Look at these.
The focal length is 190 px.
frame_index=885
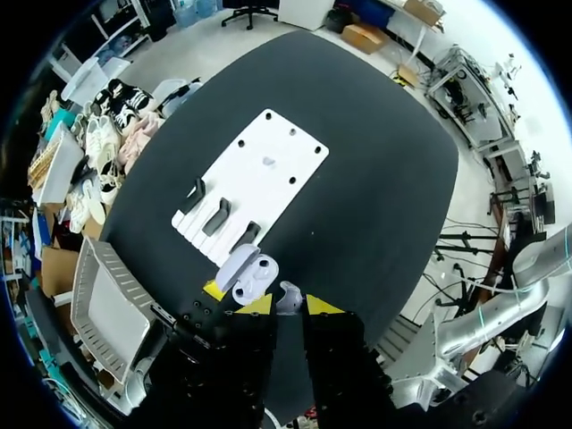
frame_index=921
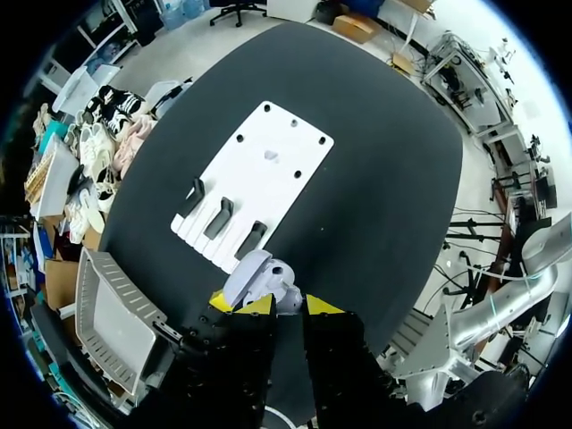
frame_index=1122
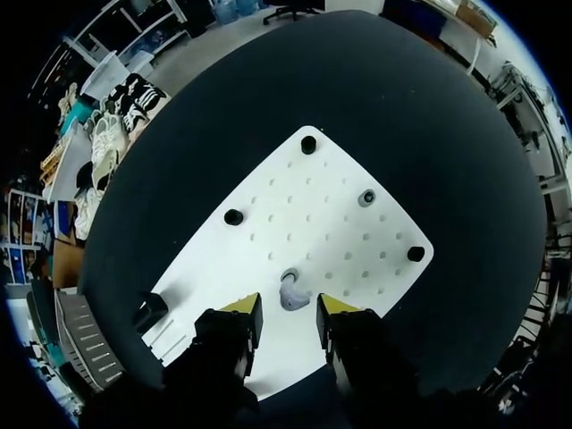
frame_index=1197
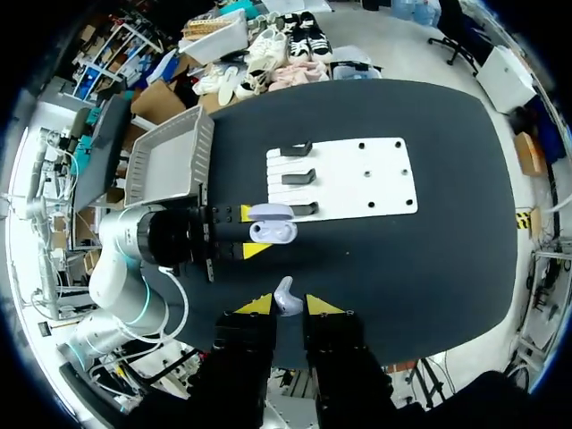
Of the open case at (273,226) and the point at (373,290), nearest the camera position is the open case at (273,226).
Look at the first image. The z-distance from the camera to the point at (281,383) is 32.2 cm.
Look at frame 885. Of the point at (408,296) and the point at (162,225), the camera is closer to the point at (162,225).
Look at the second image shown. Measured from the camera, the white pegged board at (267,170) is 30.5 cm away.
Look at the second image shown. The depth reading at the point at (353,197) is 32.6 cm.
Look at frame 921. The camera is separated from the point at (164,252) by 29.4 cm.
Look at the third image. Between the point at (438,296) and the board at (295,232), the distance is 15.0 cm.
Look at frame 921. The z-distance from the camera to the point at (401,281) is 33.4 cm.
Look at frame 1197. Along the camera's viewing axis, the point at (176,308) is 46.0 cm out.
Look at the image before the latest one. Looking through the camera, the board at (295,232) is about 13.9 cm away.
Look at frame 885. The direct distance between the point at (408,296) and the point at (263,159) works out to 44.2 cm.
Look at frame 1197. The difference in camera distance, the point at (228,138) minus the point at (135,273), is 18.0 cm.
